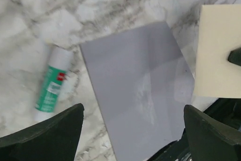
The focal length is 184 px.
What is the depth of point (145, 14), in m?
0.250
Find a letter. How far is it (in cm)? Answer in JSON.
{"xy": [231, 48], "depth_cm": 19.8}
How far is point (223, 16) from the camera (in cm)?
18.8
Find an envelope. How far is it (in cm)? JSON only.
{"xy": [135, 92], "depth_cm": 27.7}
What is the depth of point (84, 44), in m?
0.215
